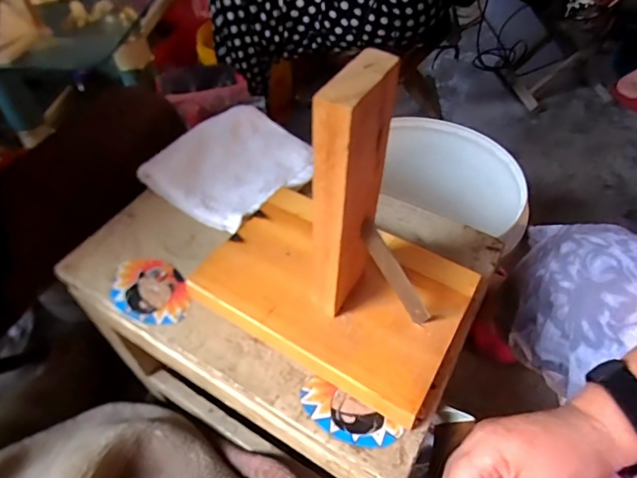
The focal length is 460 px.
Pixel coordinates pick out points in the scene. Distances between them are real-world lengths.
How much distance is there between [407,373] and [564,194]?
0.951 meters

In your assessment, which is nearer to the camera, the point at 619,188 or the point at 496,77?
the point at 619,188

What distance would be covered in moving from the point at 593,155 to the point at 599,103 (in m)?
0.214

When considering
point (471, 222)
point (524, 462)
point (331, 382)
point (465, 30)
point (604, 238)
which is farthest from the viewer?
point (465, 30)

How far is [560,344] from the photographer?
0.467 m

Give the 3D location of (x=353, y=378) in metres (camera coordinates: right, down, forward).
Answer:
(0.025, 0.100, 0.331)

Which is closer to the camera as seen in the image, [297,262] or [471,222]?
[297,262]

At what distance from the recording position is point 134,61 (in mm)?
955

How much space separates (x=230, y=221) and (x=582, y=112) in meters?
1.217

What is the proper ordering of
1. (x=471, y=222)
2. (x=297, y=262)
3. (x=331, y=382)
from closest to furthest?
(x=331, y=382)
(x=297, y=262)
(x=471, y=222)

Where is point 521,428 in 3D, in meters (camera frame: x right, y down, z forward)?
(0.137, 0.127, 0.310)

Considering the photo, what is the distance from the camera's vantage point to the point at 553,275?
46.3 cm

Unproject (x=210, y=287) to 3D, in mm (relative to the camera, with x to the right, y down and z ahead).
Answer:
(-90, 40, 383)

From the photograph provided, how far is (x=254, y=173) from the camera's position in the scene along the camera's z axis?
488 mm

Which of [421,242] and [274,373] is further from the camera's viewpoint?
[421,242]

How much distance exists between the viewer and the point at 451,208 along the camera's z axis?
838 mm

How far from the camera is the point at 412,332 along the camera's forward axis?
0.355 m

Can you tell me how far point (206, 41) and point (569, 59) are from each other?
3.030ft

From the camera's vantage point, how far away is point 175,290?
0.412 metres

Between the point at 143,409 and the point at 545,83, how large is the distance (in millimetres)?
1259

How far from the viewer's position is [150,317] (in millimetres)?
394

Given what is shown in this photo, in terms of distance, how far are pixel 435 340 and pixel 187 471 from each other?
0.299 meters

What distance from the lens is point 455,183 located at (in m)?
0.800
